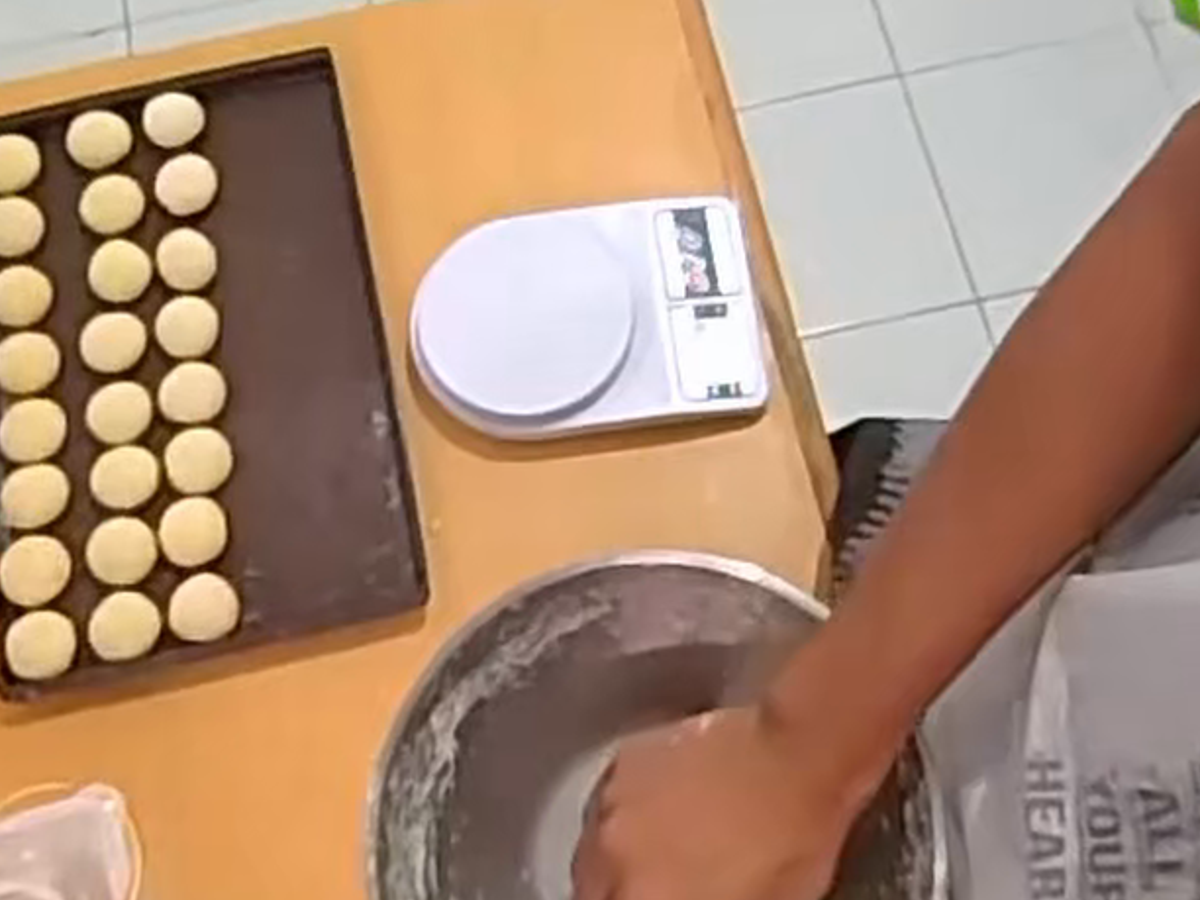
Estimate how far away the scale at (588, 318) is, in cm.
89.1
